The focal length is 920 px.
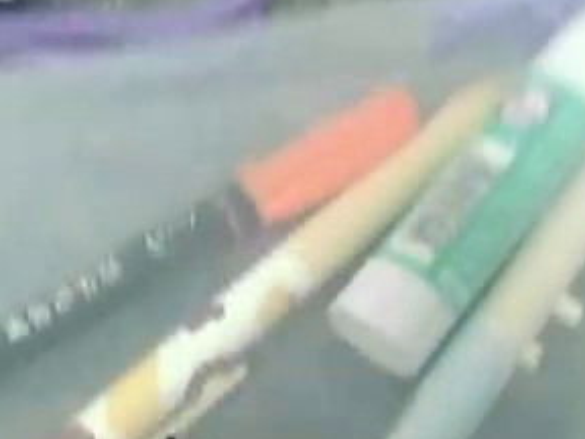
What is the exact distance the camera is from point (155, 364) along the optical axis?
171mm

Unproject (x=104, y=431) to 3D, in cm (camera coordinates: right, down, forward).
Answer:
(-3.4, 3.9, 16.4)

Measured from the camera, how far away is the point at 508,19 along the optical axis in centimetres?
21.7

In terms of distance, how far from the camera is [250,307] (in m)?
0.178

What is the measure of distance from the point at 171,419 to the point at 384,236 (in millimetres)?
58

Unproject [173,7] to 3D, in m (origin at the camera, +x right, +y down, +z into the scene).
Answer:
(-0.027, -0.048, 0.216)

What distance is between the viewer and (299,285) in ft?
0.599

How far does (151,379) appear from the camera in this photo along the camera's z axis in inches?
6.65

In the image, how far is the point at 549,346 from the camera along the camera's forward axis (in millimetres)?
181

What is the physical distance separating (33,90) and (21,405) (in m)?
0.071

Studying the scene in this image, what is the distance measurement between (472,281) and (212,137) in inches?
2.48

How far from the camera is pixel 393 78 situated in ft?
0.685

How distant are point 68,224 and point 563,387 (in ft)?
0.340

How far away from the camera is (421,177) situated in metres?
0.198

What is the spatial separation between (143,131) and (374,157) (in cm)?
5.0

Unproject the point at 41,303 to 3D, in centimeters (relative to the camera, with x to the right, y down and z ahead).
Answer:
(-4.9, 1.6, 17.8)

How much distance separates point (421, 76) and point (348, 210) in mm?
38

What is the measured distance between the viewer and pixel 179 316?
18.0 centimetres
